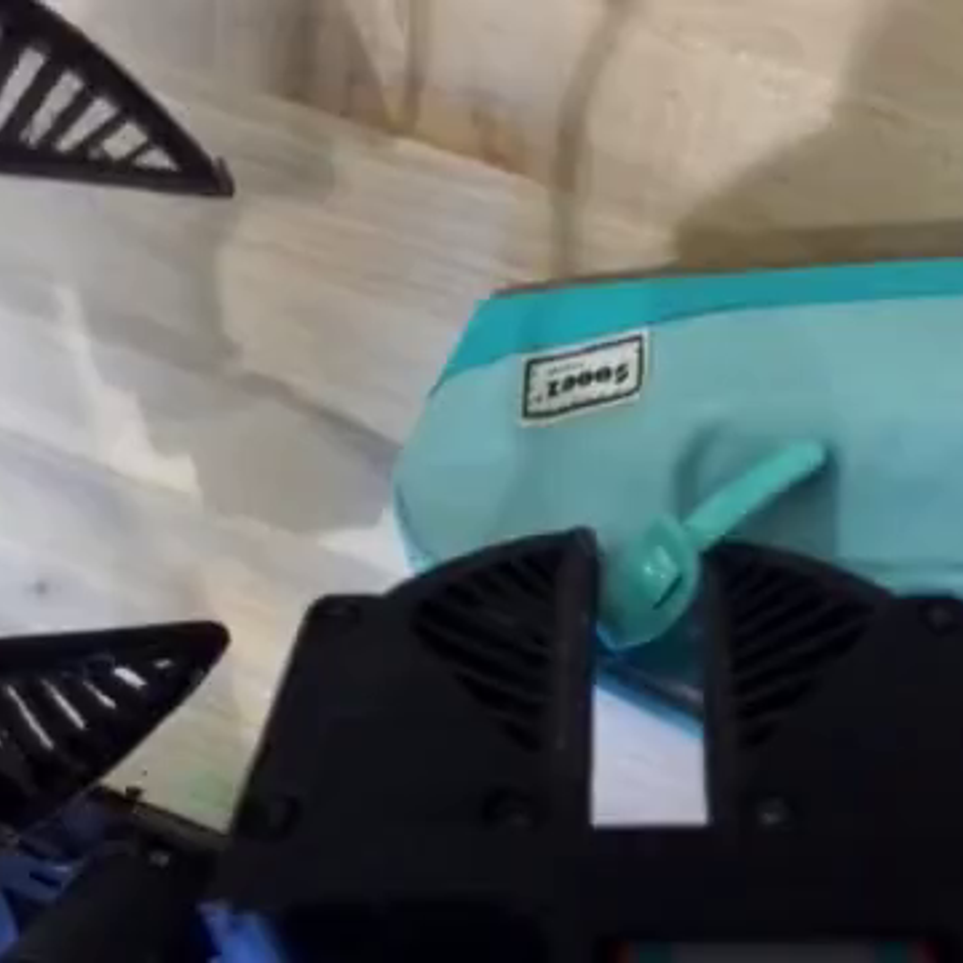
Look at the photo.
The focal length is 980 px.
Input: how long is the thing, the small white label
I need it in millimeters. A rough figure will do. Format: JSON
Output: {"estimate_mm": 32}
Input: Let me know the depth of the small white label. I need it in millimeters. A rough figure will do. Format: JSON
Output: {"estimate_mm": 233}
